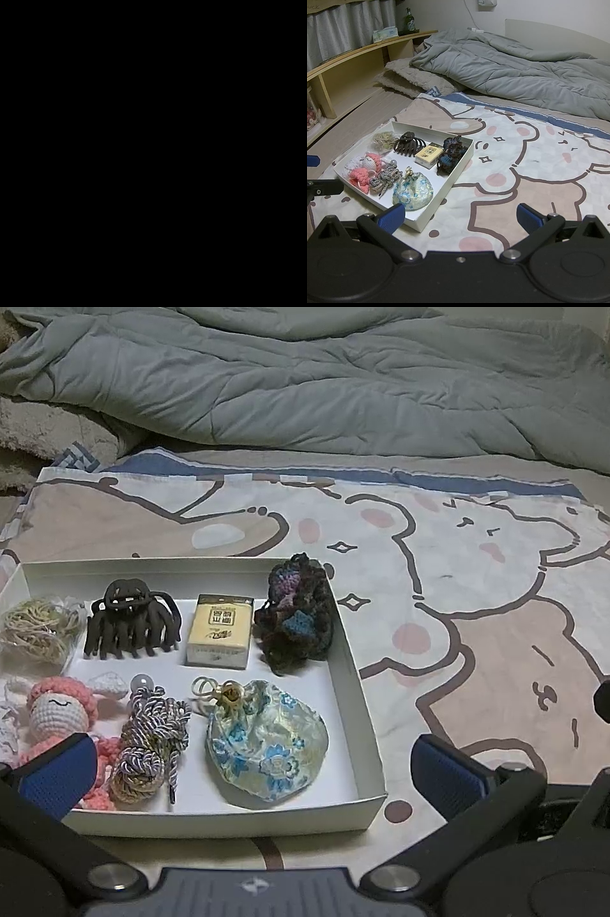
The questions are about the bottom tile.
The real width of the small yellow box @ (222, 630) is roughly 2.2 inches.
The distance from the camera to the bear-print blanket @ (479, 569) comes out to 22.0 inches.
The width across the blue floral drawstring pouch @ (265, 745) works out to 3.8 inches.
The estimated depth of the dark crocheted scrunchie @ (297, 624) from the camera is 16.0 inches.
